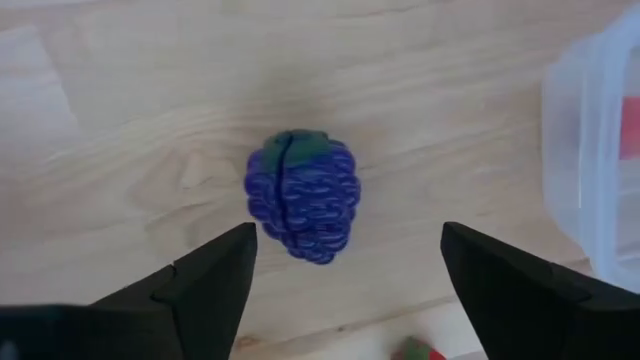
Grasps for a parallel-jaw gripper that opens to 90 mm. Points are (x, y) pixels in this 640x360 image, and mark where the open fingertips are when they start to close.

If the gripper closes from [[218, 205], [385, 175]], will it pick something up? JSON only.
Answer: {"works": true}

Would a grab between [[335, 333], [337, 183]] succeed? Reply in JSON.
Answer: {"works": false, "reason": "finger_hits_object"}

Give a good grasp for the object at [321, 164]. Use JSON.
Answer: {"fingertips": [[228, 192], [372, 187]]}

